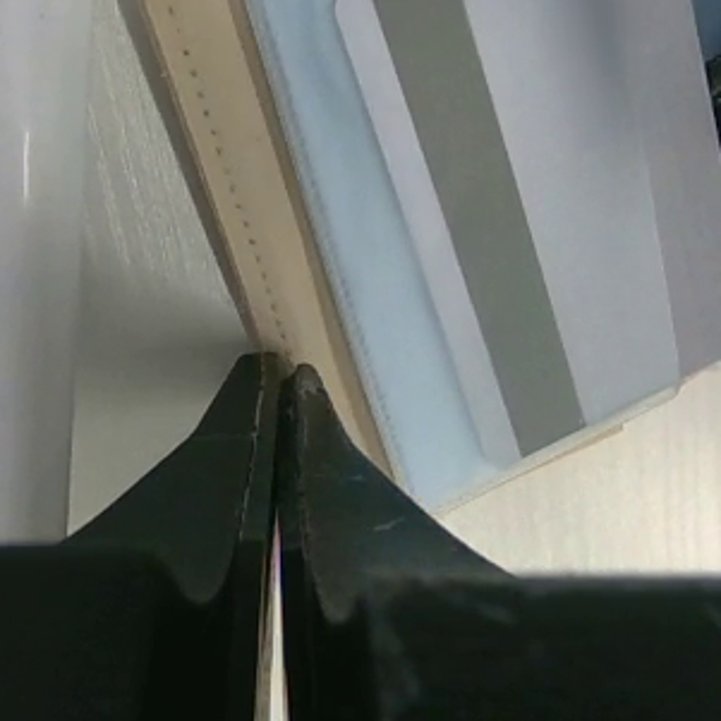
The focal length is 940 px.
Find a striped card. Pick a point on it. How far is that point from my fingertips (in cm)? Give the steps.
Where the fingertips would meet: at (274, 388), depth ≈ 14.9 cm
Striped card: at (525, 61), depth ≈ 14.5 cm
Ahead = object depth − fingertip depth = 14.5 − 14.9 = -0.4 cm
Right of the fingertips ≈ 3.9 cm
Down from the fingertips ≈ -5.1 cm
Total distance = √(ahead² + right² + down²) = √((-0.4)² + 3.9² + (-5.1)²) = 6.4 cm
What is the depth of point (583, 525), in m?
0.19
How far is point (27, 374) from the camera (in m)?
0.14
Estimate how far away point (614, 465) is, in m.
0.19
